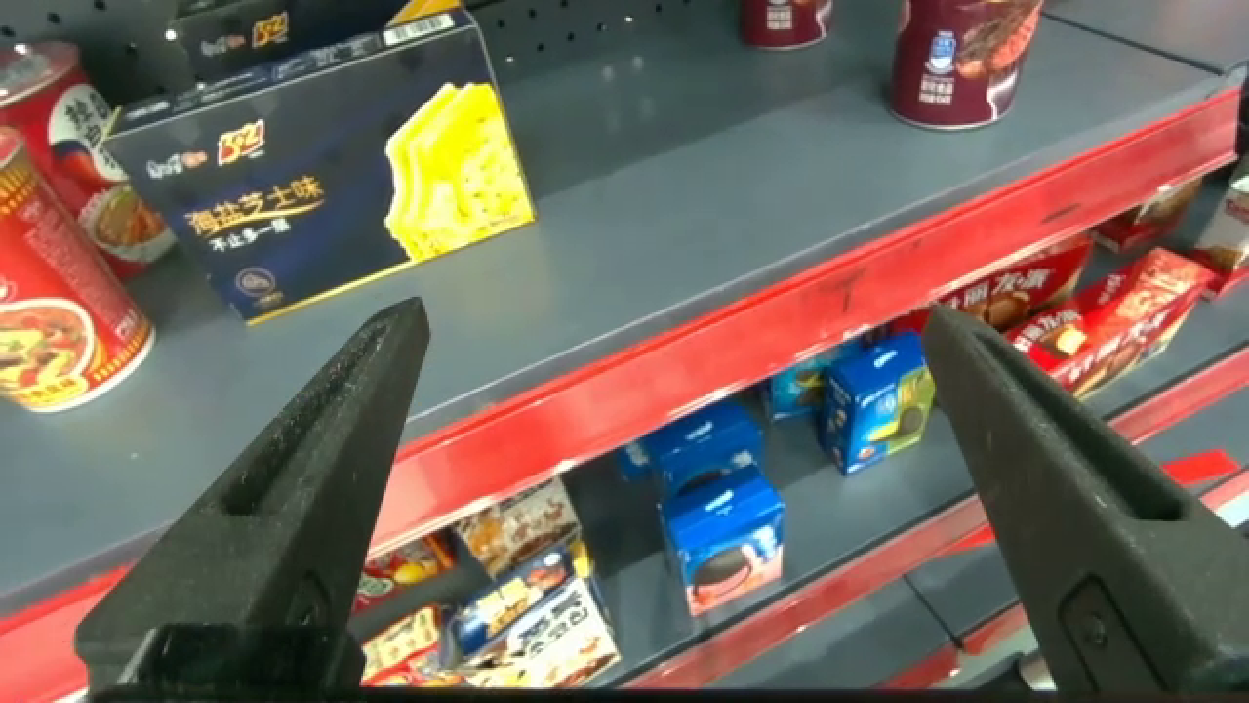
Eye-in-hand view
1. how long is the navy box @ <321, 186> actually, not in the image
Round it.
Roughly 0.16 m.
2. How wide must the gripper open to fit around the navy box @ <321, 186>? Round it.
The navy box @ <321, 186>: about 0.11 m.
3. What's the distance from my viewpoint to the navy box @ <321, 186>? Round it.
It's roughly 0.29 m from the lens.
